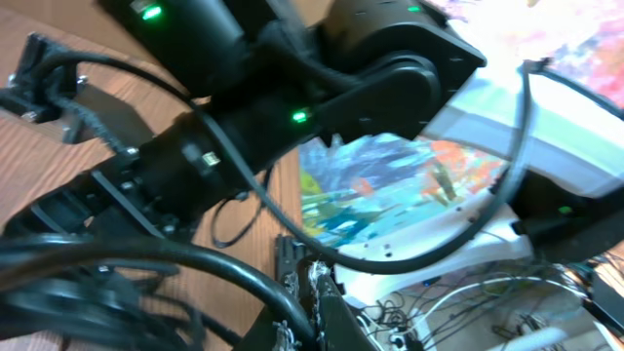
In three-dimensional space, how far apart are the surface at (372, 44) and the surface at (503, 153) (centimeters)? 13.4 centimeters
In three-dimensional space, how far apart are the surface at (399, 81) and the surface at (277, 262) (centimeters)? 43.9 centimeters
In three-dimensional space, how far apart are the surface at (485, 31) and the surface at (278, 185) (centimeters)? 61.9 centimeters
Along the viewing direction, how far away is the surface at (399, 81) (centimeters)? It's about 15.0 centimeters away.
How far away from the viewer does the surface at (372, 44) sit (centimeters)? 14.9 centimeters from the camera.
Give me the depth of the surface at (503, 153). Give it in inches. Around 8.6 inches.
